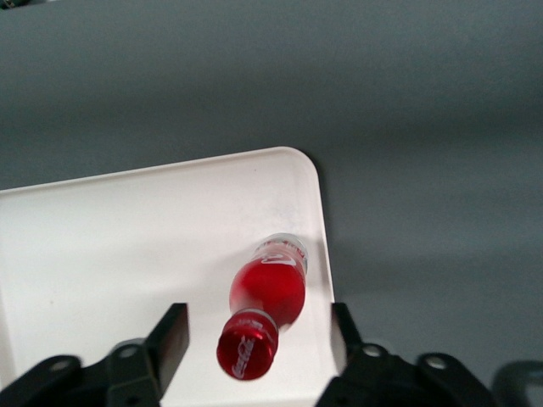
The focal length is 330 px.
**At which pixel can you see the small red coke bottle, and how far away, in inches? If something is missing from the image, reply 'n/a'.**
(x=269, y=292), 7.5 in

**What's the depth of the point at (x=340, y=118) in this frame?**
about 12.4 in

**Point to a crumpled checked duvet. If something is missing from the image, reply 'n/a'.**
n/a

